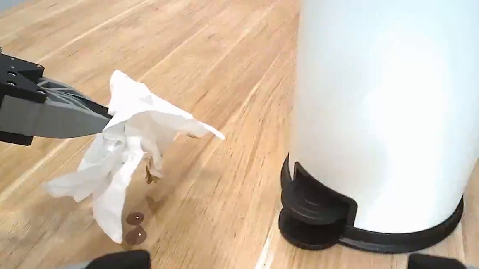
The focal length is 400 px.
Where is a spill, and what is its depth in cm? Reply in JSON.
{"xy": [136, 234], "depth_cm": 34.4}
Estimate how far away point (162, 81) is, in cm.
57.6
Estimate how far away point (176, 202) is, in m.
0.378
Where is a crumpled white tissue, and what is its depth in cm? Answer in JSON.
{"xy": [130, 144], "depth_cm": 28.5}
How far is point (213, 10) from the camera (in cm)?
84.8
